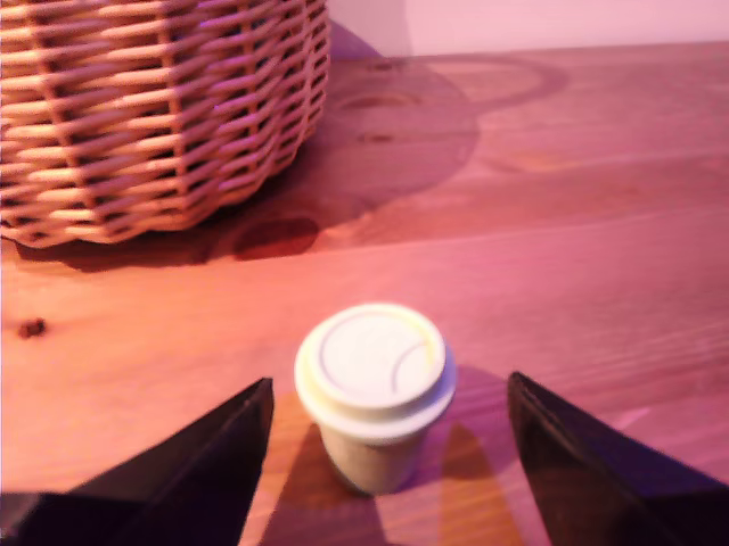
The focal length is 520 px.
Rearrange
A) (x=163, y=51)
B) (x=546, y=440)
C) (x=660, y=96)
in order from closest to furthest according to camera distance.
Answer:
(x=546, y=440) < (x=163, y=51) < (x=660, y=96)

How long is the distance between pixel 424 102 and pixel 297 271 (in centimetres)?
17.6

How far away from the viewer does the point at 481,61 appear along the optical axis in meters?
0.382

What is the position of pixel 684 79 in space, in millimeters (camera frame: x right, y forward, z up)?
(222, 360, 135)

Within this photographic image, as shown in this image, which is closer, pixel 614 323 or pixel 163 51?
pixel 163 51

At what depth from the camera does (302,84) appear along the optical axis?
216 mm

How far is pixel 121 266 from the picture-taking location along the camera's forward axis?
0.662 ft

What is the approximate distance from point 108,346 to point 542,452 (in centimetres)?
13.7

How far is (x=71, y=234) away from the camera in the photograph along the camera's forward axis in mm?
183

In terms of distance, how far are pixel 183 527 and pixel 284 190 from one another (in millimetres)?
178

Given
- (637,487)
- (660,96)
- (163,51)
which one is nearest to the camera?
(637,487)

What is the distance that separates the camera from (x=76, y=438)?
14.6 centimetres

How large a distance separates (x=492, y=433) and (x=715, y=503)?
89 mm

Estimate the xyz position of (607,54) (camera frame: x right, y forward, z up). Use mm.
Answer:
(187, 398, 168)

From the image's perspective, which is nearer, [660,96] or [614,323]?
[614,323]

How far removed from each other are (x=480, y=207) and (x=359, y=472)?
0.477ft

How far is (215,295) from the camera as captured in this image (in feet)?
0.624

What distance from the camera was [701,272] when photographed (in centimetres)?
20.3

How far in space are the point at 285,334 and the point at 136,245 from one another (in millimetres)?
82

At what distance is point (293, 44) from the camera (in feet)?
0.652

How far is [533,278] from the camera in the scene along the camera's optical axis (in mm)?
200

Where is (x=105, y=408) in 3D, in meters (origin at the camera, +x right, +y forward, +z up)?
(-0.076, 0.153, -0.040)
